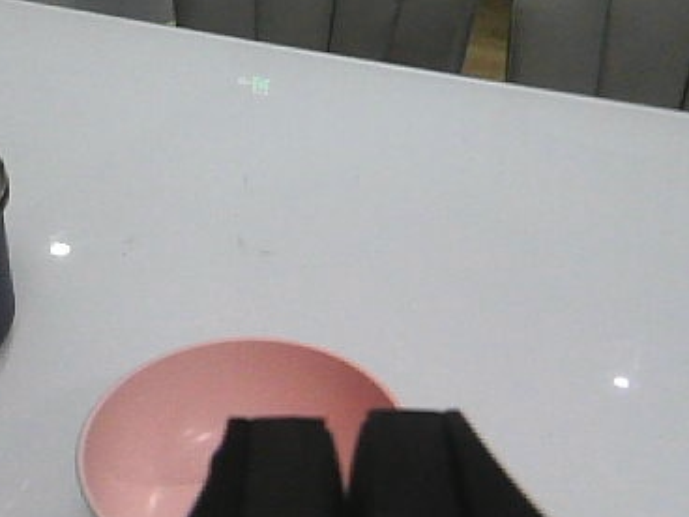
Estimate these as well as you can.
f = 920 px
the spot at pixel (540,77) camera distance (millimeters)	1219
distance from camera to the spot at pixel (579,218) (millimeters)	672
depth reading for the spot at pixel (70,49) (millimeters)	913
farthest of the spot at pixel (485,394) and the spot at pixel (105,259)	spot at pixel (105,259)
depth to the spot at pixel (255,293) (millimeters)	564
depth of the spot at pixel (231,201) (millimeters)	662
